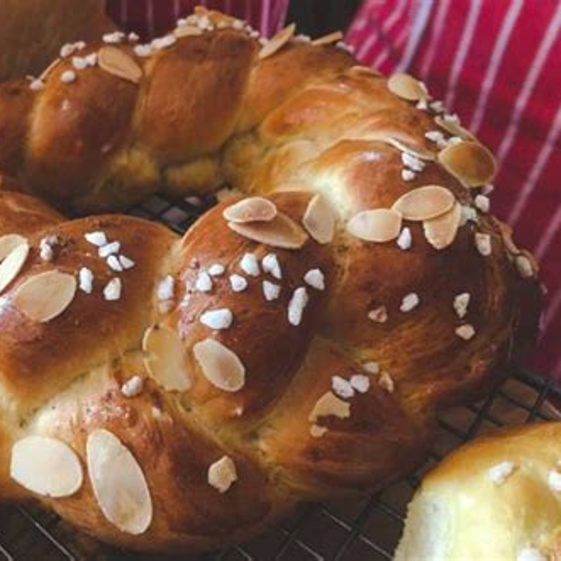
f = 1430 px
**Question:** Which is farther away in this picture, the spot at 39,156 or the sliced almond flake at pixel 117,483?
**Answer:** the spot at 39,156

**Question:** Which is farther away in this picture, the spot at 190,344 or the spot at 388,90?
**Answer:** the spot at 388,90

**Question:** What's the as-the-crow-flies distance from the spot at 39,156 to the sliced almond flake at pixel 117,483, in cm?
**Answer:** 13.1 centimeters

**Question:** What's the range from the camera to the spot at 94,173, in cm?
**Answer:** 43.6 centimeters

